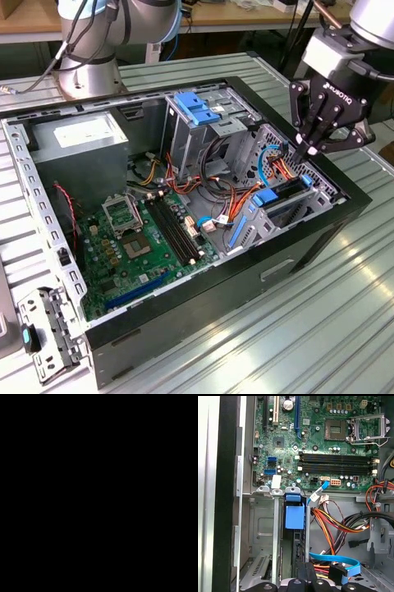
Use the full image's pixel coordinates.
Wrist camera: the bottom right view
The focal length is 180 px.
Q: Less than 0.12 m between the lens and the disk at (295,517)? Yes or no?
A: no
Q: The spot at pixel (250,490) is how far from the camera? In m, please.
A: approx. 0.341 m
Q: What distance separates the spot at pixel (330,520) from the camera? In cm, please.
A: approx. 28.4 cm
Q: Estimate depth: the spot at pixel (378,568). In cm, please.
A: approx. 33.0 cm
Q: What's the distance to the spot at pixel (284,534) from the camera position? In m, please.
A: approx. 0.206 m
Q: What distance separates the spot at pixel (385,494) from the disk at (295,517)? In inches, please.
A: approx. 8.0 in
